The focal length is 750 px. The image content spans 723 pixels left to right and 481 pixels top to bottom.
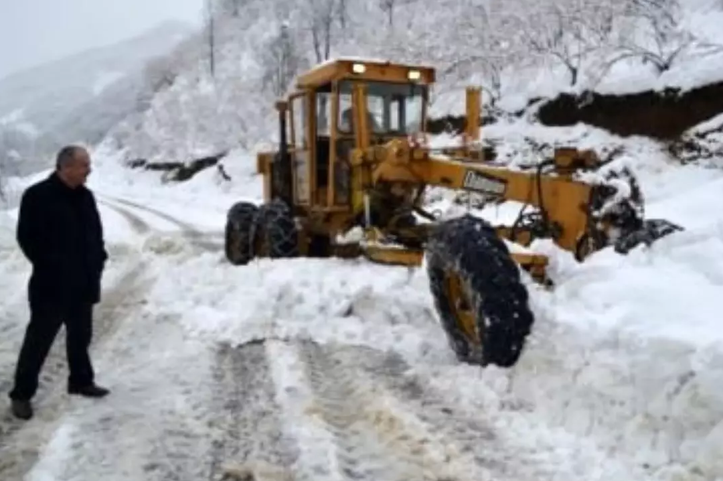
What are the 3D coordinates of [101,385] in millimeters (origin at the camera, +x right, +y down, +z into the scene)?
(-1626, 906, 4724)

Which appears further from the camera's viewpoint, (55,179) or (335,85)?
(335,85)

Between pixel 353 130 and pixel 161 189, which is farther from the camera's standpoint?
pixel 161 189

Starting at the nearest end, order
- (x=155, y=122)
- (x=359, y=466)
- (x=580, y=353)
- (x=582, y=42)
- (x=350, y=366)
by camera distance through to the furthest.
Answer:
1. (x=359, y=466)
2. (x=580, y=353)
3. (x=350, y=366)
4. (x=582, y=42)
5. (x=155, y=122)

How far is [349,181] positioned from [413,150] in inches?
68.4

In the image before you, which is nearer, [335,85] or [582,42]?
[335,85]

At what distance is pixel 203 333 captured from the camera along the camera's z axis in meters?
5.99

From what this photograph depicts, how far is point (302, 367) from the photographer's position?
4999mm

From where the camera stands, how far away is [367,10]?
44.4 metres

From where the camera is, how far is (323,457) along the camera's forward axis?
3455 millimetres

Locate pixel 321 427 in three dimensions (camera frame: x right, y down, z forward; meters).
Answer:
(-0.20, 0.96, 3.86)

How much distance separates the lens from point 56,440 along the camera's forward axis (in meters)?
3.76

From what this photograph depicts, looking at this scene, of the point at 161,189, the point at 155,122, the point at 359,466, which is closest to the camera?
the point at 359,466

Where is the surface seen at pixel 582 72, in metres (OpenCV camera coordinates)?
(5.41, -4.13, 18.21)

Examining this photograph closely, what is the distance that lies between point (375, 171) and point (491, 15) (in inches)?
740

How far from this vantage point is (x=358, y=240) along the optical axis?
8753 mm

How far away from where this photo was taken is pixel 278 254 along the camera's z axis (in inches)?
348

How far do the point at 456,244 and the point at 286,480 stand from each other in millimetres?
2067

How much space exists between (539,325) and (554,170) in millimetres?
1375

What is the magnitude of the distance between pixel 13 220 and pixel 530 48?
1400 centimetres

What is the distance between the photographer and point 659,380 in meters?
3.39

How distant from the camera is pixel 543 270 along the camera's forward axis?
5322 millimetres

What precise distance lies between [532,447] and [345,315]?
9.46 ft
